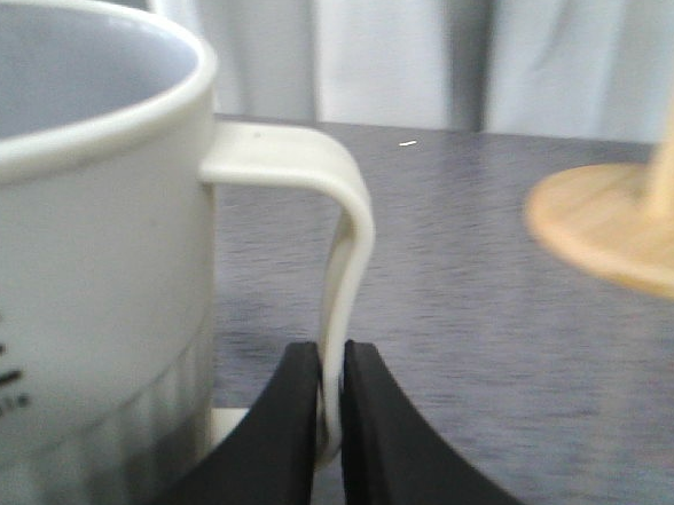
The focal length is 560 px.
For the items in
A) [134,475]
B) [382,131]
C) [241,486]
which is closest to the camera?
[241,486]

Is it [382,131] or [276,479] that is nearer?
[276,479]

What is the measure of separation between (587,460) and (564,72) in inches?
12.07

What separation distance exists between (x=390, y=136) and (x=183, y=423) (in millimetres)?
354

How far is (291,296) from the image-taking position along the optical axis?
250mm

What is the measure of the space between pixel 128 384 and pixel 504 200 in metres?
0.284

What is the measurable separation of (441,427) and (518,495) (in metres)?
0.031

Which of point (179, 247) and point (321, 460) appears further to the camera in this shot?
point (321, 460)

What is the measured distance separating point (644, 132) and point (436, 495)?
42.1 cm

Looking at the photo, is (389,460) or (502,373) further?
(502,373)

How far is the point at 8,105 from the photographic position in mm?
115

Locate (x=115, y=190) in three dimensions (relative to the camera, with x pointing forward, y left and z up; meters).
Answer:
(0.065, 0.026, 0.007)

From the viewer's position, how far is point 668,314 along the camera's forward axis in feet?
0.777

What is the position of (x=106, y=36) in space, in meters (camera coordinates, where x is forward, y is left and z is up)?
(0.108, 0.044, 0.041)

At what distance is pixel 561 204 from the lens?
302 millimetres

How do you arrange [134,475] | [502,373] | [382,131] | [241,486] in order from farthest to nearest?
[382,131] > [502,373] > [134,475] > [241,486]

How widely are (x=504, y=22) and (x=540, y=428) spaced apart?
31.1cm

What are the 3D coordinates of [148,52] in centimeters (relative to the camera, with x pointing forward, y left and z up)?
(10.5, 3.5, 3.7)

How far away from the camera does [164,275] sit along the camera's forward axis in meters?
0.078

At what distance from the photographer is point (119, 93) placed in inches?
4.40

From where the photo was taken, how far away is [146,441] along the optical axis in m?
0.091

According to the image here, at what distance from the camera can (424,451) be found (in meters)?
0.073

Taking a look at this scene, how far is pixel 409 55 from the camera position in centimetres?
42.4
